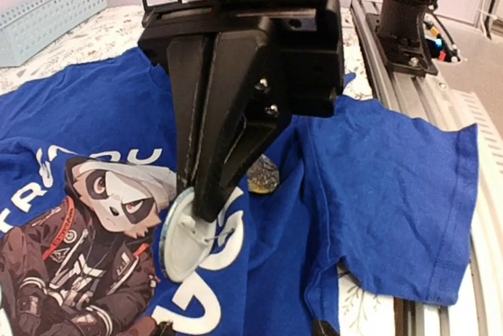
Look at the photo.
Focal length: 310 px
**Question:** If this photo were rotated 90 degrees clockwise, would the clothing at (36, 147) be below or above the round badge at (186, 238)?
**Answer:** above

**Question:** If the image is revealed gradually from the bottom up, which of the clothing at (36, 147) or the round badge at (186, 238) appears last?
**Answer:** the clothing

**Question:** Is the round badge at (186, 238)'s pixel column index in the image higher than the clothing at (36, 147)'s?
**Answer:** yes

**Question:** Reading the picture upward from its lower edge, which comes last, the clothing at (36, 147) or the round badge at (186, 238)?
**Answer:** the clothing

